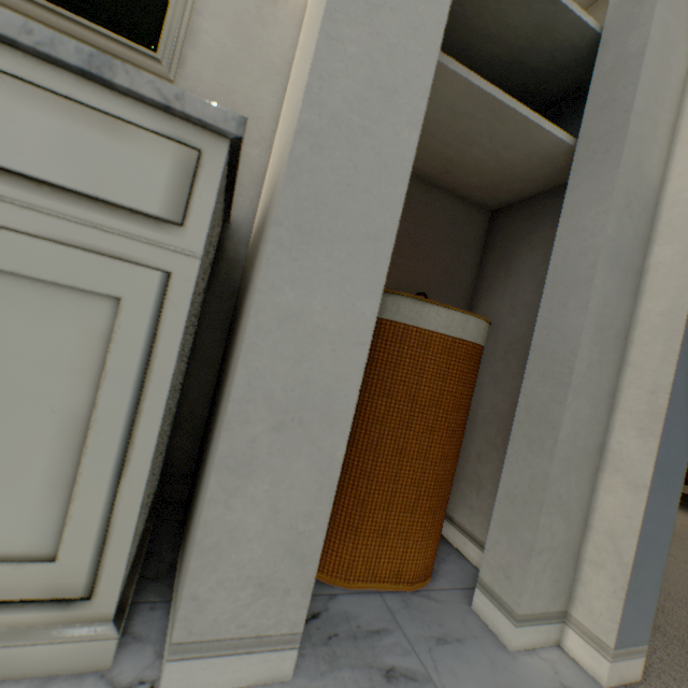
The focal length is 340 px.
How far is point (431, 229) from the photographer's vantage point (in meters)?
1.24

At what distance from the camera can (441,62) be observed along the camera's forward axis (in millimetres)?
742

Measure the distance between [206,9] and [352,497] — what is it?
4.43ft

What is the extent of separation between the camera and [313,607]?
0.72m

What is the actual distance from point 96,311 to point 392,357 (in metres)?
0.58

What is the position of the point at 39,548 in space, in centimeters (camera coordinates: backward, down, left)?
(-49, 29, 43)

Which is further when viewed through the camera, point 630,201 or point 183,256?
point 630,201

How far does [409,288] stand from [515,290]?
13.7 inches

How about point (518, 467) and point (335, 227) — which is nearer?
point (335, 227)

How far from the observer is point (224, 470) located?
0.50 meters

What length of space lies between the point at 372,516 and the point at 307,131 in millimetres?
795

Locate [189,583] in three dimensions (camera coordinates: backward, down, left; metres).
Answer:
(-0.50, 0.34, 0.22)

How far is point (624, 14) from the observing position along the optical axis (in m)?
0.82

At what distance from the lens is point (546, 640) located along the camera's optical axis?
30.4 inches

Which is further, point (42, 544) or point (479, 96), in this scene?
point (479, 96)

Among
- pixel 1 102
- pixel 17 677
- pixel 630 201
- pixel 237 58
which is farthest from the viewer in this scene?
pixel 237 58

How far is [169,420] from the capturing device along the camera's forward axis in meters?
0.72

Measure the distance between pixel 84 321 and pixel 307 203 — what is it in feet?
1.20

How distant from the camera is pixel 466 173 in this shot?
112 centimetres

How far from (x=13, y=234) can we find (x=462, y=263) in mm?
1236

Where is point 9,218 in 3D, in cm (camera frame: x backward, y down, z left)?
(-45, -16, 44)

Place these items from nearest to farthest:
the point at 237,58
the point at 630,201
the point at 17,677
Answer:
the point at 17,677 → the point at 630,201 → the point at 237,58

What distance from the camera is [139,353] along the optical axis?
20.1 inches
